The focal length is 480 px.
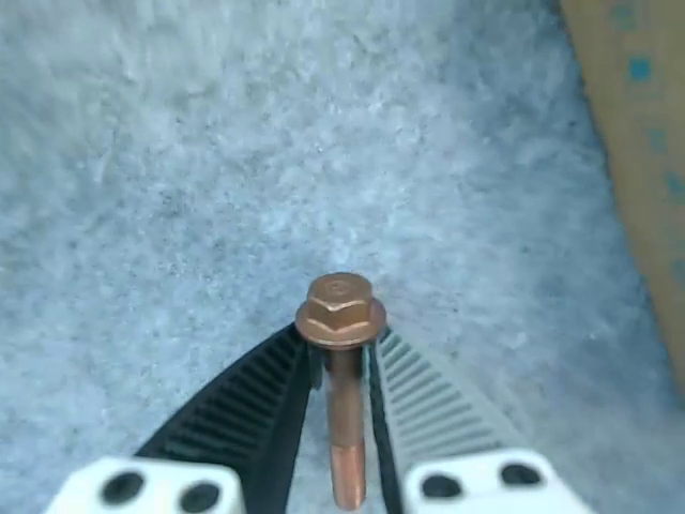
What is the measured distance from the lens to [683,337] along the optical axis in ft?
0.382

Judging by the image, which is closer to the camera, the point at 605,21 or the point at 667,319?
the point at 605,21

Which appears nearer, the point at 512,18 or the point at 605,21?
the point at 605,21

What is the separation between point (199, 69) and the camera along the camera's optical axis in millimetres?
119

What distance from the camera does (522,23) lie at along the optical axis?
112mm

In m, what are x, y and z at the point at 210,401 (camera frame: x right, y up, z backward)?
(-0.026, -0.028, -0.094)

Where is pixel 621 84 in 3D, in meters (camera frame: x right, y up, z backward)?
(0.055, 0.034, -0.096)

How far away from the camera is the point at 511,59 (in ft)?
0.376

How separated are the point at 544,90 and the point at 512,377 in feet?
0.258

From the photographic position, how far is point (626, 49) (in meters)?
0.089

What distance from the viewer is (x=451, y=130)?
12.0 centimetres

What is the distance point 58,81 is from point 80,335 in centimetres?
7.1

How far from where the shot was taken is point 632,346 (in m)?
0.135

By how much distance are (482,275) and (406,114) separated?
4.8 centimetres

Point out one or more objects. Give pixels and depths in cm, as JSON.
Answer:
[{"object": "copper bolt", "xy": [339, 322], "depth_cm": 11.1}]

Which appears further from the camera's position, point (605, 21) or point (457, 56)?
point (457, 56)

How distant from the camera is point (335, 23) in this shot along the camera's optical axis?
0.114 metres

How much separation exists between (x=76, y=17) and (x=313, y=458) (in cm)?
13.8
